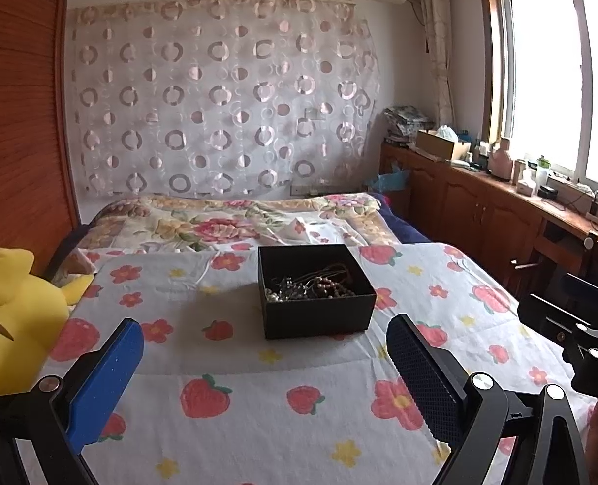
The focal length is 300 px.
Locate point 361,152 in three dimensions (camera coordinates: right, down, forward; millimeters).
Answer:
(508, -707, 2288)

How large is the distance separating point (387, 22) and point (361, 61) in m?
0.463

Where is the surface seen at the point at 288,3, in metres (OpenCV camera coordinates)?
(-0.020, -1.689, 1.652)

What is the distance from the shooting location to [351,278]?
15.81 inches

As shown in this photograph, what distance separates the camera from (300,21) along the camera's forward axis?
173.6 cm

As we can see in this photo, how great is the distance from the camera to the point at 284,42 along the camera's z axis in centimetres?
178.4

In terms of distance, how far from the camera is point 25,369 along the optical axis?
354 mm

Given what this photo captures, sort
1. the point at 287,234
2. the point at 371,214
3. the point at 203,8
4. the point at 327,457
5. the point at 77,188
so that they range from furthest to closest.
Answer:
the point at 77,188
the point at 203,8
the point at 371,214
the point at 287,234
the point at 327,457

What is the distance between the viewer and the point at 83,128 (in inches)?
64.31

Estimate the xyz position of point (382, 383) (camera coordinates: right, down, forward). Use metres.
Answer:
(0.090, 0.146, 0.285)

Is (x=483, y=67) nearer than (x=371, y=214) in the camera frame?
No

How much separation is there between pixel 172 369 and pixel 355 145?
2.223 meters

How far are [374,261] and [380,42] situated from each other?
2197 millimetres

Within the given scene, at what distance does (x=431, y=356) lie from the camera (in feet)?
0.277

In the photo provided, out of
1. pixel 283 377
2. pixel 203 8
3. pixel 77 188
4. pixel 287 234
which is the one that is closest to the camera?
pixel 283 377

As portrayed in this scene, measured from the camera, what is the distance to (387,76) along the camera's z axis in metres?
2.078

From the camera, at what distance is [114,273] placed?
0.421 m

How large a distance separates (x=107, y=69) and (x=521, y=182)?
103.01 inches

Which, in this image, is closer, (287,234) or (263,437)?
(263,437)

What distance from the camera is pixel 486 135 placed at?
171.5 centimetres

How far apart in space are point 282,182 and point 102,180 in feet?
4.488

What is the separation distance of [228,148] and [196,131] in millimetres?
260
